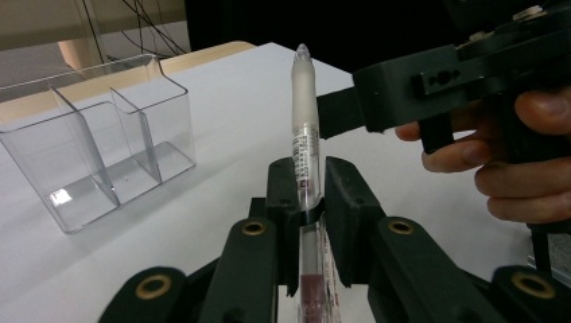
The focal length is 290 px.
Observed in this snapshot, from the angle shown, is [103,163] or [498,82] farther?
[103,163]

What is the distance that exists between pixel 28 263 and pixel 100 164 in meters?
0.086

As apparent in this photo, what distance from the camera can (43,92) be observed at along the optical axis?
215 mm

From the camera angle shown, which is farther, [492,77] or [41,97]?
[41,97]

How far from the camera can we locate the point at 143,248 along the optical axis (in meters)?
0.231

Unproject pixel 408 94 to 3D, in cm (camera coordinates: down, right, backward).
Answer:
(-2.4, 4.5, -10.6)

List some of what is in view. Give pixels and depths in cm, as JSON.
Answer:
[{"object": "pen", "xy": [305, 135], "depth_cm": 9.8}, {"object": "organizer", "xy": [101, 155], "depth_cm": 21.9}]

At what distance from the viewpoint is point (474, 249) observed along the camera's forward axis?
261 mm

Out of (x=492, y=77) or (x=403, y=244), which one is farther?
(x=492, y=77)

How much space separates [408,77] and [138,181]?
237 mm

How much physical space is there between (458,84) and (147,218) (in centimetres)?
24.6

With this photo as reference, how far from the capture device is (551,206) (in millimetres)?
156

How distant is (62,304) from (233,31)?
4.472ft

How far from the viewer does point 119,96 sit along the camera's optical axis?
0.247 m

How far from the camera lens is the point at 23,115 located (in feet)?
0.685

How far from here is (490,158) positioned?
0.171 metres

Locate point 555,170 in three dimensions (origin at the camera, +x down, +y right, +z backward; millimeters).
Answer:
(4, 141, -151)

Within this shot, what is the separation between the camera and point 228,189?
0.288 meters
